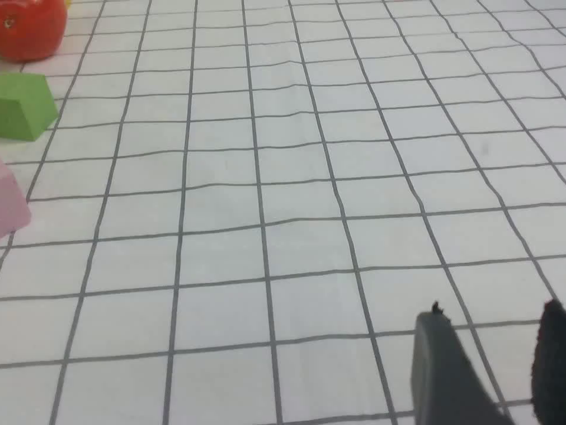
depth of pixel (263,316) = 26.2 cm.
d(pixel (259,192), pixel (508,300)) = 15.3 cm.
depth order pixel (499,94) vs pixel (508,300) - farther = Pixel (499,94).
